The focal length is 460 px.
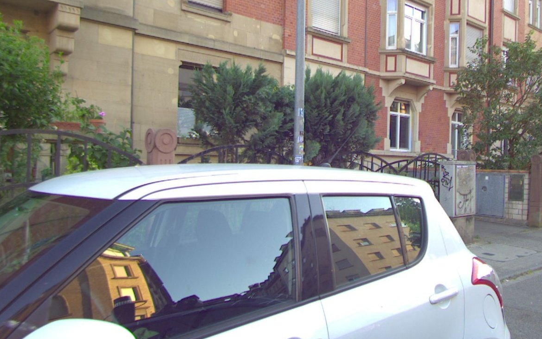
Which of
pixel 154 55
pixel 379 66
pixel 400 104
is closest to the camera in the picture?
pixel 154 55

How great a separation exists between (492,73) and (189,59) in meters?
8.51

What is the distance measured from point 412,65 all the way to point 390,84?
108cm

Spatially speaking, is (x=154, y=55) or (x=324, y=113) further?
(x=154, y=55)

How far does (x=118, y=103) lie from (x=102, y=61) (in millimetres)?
927

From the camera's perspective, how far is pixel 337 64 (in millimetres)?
14903

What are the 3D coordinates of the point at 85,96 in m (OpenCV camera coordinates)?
(-3.95, -1.51, 10.06)

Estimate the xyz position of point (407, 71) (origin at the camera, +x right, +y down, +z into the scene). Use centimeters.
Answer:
(493, -339, 1625)

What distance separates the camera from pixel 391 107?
20301 mm

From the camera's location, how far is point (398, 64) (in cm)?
1634

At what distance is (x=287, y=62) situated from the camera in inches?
538

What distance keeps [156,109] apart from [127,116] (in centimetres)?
91

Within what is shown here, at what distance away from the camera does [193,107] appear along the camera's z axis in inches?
235

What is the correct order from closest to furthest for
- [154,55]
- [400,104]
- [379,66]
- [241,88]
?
[241,88], [154,55], [379,66], [400,104]

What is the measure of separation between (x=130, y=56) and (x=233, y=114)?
5813 millimetres

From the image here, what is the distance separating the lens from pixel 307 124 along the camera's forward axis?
647cm

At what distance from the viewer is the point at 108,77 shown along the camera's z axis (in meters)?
10.4

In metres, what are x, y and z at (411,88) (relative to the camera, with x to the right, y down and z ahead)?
(5.48, -3.06, 17.59)

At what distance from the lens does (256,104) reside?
593 centimetres

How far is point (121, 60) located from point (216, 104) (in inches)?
214

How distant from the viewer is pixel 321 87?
21.3 feet

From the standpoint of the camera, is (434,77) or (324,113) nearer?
(324,113)

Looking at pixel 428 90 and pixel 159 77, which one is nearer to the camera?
pixel 159 77
